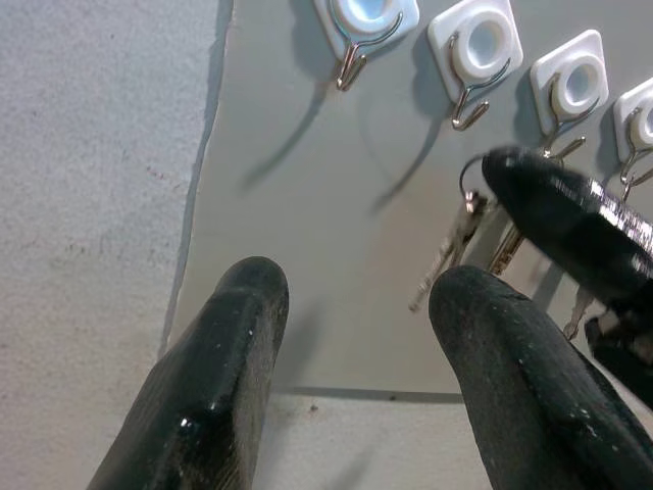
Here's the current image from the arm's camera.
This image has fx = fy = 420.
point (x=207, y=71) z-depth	0.170 meters
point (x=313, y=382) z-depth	0.245 meters
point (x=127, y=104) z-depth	0.167 meters
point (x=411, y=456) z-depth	0.299 meters
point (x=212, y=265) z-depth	0.202 meters
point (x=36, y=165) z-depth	0.167 meters
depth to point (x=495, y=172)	0.163 meters
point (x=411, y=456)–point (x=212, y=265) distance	0.208 meters
